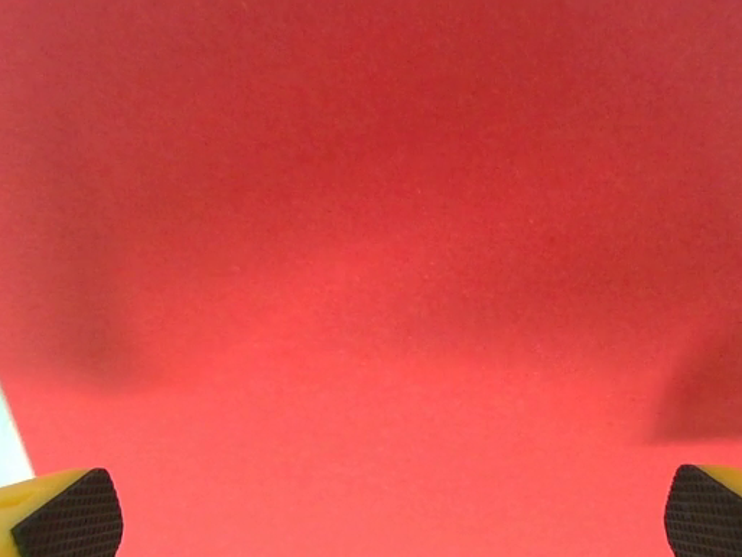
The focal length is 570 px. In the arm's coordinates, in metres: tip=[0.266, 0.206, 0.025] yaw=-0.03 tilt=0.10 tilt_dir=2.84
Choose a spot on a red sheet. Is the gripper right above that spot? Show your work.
Red sheet: pixel (391, 280)
Going straight down, the gripper lands at: (399, 431)
Offset right in the picture ≈ -0.001 m
Offset up in the picture ≈ 0.031 m
Picture right, in the arm's axes = (cos(yaw), sin(yaw)) = (cos(-0.03), sin(-0.03)) = (1.000, -0.030)
Picture up, in the arm's axes = (-sin(yaw), cos(yaw)) = (0.030, 1.000)
Move = offset right × picture right + offset up × picture up = -0.001 × (1.000, -0.030) + 0.031 × (0.030, 1.000) = (0.000, 0.031) m
Target = tip + move = (0.266, 0.206) + (0.000, 0.031) = (0.266, 0.237) m
Length of the move = √(0.000² + 0.031²) = 0.031 m
Lined up (within 0.02 m)? 0.031 ≥ 0.02, so no
